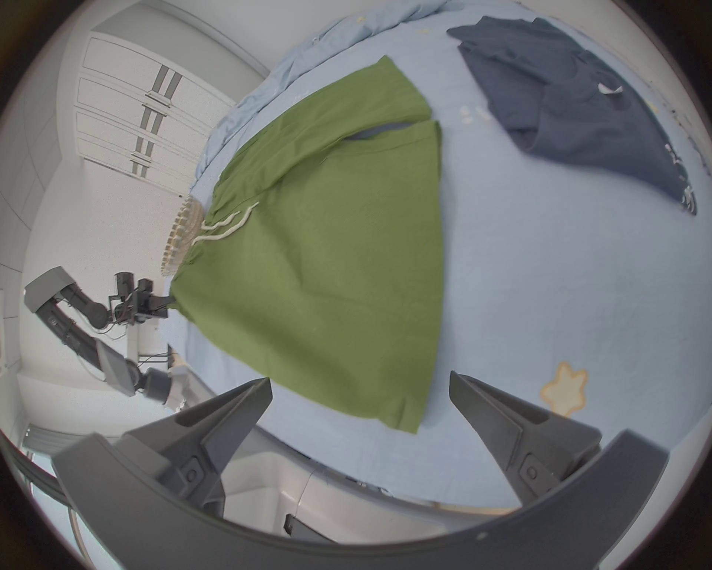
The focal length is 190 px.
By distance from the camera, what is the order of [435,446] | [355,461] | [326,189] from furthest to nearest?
1. [326,189]
2. [355,461]
3. [435,446]

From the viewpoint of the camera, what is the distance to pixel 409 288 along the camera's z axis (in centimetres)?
13.1

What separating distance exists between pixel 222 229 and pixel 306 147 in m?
0.234

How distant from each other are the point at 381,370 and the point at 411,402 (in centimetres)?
2.9

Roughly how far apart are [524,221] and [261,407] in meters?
0.191

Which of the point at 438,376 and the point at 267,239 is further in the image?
the point at 267,239

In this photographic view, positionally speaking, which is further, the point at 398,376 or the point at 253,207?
the point at 253,207

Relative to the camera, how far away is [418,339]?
0.389ft

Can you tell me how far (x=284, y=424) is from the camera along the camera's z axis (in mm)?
177

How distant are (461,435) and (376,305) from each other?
11.1 cm

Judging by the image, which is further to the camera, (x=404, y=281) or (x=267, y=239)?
(x=267, y=239)

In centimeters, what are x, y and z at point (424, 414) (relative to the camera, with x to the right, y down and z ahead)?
(4.8, 9.0, 11.5)

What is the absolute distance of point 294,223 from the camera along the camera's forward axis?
0.678 ft

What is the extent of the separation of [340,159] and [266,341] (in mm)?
198

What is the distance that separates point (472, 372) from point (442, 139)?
193 millimetres

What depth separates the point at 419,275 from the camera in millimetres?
129

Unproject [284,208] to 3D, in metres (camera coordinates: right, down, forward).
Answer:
(-0.090, -0.098, 0.226)

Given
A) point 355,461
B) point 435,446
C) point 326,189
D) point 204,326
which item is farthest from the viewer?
point 204,326

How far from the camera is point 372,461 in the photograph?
125 mm

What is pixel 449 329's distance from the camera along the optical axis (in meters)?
0.118

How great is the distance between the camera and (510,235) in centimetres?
10.6

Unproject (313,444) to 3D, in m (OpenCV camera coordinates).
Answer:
(-0.042, 0.158, 0.155)

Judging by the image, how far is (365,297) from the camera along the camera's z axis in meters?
0.144
